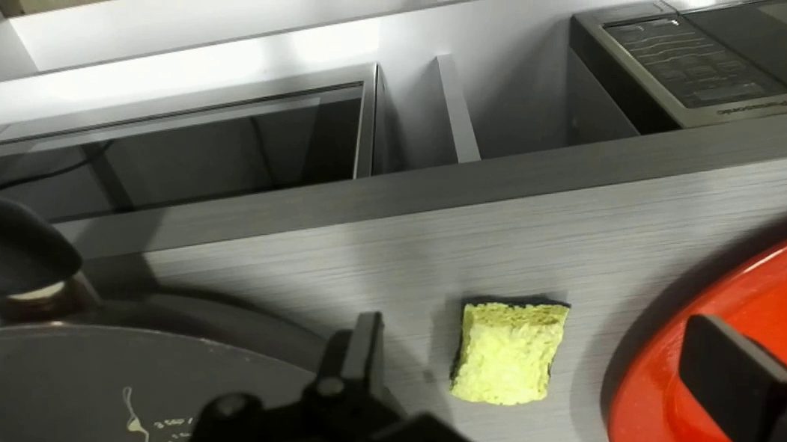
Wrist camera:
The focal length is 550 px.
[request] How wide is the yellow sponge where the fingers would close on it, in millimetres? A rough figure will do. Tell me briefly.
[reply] Close to 49 mm.
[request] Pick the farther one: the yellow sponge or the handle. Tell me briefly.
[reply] The yellow sponge, it's more distant.
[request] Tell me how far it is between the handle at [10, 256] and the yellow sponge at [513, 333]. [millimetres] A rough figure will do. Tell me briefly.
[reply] Around 207 mm.
